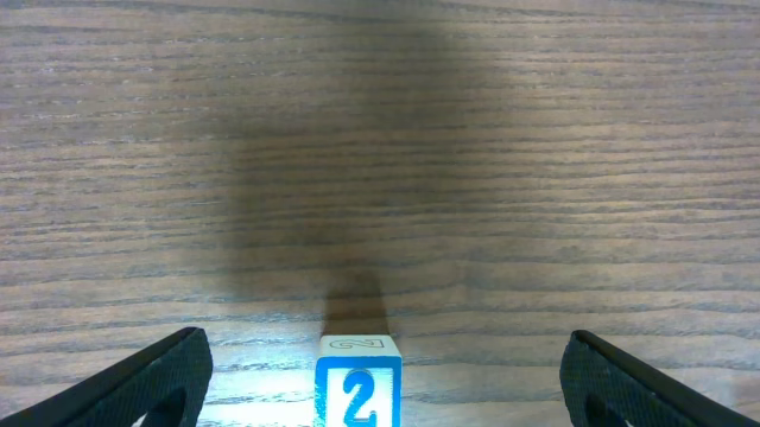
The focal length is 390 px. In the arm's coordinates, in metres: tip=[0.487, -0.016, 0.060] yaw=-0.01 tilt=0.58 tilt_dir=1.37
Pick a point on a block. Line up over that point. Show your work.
Block: pixel (358, 378)
Going straight down, the gripper lands at: (359, 311)
Error right in the picture ≈ -0.003 m
Error up in the picture ≈ -0.018 m
Picture right, in the arm's axes = (cos(yaw), sin(yaw)) = (cos(-0.01), sin(-0.01)) = (1.000, -0.010)
Picture up, in the arm's axes = (-sin(yaw), cos(yaw)) = (0.010, 1.000)
Move = error right × picture right + error up × picture up = -0.003 × (1.000, -0.010) + (-0.018) × (0.010, 1.000) = (-0.003, -0.018) m
Goal = tip + move = (0.487, -0.016) + (-0.003, -0.018) = (0.484, -0.034) m
Distance to move = √((-0.003)² + (-0.018)²) = 0.018 m
Lined up to begin with (within 0.02 m)? 0.018 < 0.02, so yes
